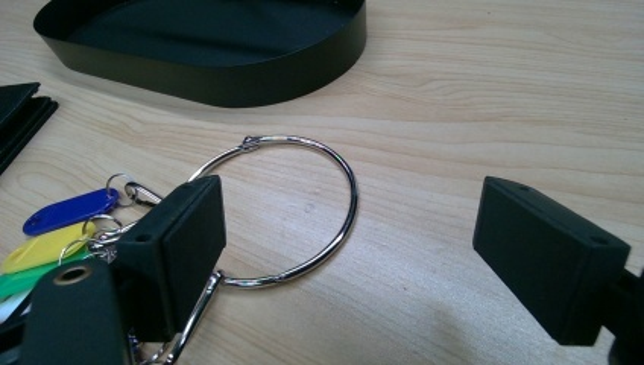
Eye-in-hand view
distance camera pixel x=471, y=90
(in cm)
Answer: Pixel x=471, y=90 has a depth from the camera of 19.3 centimetres.
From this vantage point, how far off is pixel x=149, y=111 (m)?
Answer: In this image, the depth of pixel x=149, y=111 is roughly 0.220 metres.
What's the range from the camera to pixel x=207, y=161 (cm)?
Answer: Pixel x=207, y=161 lies at roughly 17.9 centimetres from the camera.
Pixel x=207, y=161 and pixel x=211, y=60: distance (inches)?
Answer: Going straight from pixel x=207, y=161 to pixel x=211, y=60 covers 4.5 inches.
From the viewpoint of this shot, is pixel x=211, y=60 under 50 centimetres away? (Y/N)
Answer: Y
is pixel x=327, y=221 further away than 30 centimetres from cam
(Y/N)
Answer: N
